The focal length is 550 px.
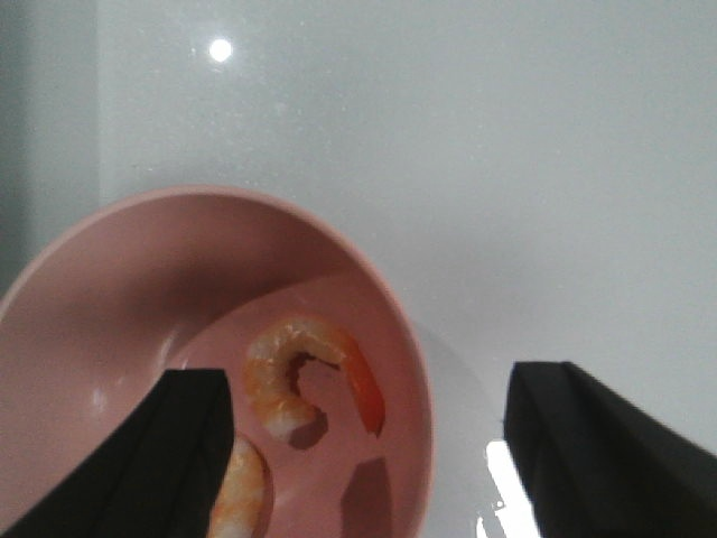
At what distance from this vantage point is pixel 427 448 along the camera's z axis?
0.144 meters

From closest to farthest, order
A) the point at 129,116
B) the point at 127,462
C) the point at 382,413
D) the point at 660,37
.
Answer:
the point at 127,462 < the point at 382,413 < the point at 660,37 < the point at 129,116

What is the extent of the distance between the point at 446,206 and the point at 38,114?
175 millimetres

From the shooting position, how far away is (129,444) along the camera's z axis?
8.3cm

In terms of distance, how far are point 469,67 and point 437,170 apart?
4.2cm

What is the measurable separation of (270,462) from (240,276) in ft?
0.223

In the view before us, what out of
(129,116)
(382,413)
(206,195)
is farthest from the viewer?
(129,116)

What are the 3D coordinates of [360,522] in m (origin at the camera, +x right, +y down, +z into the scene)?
(0.001, 0.082, 0.172)

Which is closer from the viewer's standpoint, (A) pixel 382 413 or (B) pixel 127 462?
(B) pixel 127 462

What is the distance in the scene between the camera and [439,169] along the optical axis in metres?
0.210

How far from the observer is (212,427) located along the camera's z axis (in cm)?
9.2

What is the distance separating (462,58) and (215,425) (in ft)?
0.563

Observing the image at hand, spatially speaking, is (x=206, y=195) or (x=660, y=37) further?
(x=660, y=37)

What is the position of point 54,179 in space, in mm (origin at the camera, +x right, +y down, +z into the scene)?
(-125, -31, 230)

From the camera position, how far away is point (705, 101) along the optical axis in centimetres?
20.0

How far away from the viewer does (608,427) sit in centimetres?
8.1

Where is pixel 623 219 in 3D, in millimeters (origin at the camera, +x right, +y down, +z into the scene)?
(96, -13, 200)

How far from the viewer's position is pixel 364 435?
0.190m

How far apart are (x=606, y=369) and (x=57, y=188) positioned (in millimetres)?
224

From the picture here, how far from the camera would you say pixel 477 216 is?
206 mm

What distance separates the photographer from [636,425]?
7.8 cm

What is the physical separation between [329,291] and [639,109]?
0.430ft

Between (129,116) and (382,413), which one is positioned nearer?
(382,413)
